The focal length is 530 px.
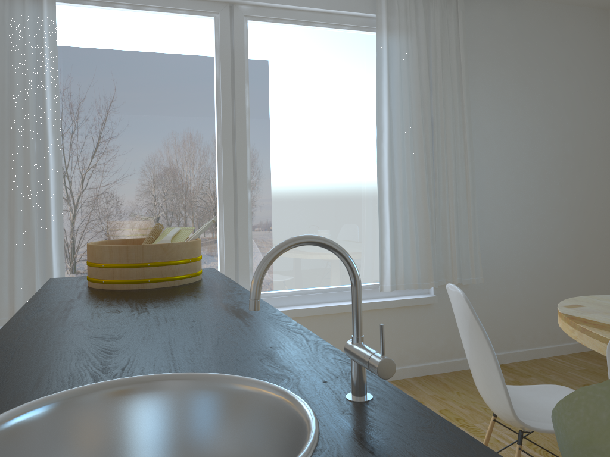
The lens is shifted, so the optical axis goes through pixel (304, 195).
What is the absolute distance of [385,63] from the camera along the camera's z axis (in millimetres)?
3504

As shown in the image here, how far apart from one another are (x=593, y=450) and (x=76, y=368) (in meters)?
0.83

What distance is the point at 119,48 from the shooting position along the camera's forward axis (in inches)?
122

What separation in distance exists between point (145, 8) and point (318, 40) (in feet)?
3.65

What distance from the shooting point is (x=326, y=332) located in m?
3.39

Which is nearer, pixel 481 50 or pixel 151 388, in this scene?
pixel 151 388

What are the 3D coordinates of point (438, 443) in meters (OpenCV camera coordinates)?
(0.14, 0.26, 0.55)

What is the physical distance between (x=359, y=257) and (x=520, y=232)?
4.20 feet

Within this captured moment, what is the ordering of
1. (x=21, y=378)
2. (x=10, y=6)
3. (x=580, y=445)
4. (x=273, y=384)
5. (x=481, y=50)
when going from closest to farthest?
(x=580, y=445), (x=273, y=384), (x=21, y=378), (x=10, y=6), (x=481, y=50)

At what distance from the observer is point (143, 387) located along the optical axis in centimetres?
77

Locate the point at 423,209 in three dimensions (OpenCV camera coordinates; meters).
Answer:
(0.79, 0.09, 3.52)

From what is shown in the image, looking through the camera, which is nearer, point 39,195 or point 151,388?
point 151,388

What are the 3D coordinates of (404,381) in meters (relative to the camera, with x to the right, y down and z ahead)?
(0.66, 1.24, 3.50)

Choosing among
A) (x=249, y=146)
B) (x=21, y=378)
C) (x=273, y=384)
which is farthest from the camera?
(x=249, y=146)

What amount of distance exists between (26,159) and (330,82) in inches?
74.4

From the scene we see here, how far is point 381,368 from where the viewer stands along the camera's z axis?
0.61 metres

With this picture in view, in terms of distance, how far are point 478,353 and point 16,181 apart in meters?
2.36

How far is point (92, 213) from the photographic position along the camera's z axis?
303 centimetres

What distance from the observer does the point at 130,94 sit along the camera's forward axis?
3113 mm

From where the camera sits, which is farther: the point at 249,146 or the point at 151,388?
the point at 249,146

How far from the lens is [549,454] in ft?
8.08

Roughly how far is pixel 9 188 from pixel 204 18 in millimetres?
1498

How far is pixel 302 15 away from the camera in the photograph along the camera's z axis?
11.3 ft
